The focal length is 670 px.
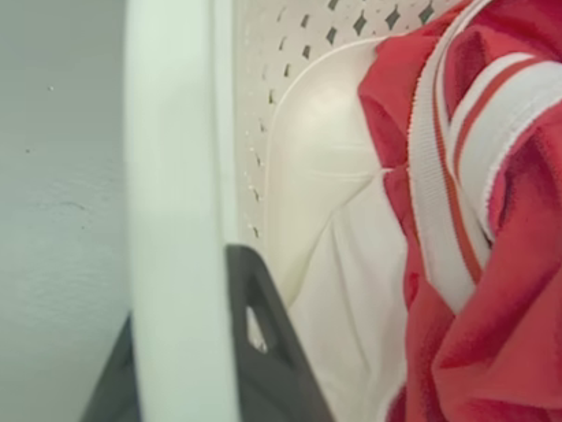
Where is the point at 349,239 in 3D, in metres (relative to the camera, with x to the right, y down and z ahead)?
(0.019, 0.008, 0.198)

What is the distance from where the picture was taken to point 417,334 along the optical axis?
17.0 cm

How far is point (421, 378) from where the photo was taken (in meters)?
0.164

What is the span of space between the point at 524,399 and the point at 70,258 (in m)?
0.154

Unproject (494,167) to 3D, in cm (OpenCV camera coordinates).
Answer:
(4.8, -1.0, 16.0)

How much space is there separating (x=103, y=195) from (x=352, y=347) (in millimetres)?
107

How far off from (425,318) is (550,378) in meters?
0.034

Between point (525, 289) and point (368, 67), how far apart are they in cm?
9.1

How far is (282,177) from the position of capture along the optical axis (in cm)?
21.0

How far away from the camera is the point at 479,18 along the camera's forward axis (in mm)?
195

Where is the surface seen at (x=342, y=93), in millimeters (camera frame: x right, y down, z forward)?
(19, -36, 215)

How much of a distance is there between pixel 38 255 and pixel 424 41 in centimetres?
14.6

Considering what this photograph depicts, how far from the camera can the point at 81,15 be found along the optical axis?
251 millimetres

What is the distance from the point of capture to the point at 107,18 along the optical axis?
252mm

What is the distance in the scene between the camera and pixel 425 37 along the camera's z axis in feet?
0.685

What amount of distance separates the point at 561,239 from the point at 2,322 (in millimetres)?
176

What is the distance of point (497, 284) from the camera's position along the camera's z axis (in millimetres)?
159

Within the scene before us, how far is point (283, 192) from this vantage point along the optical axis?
0.683 ft
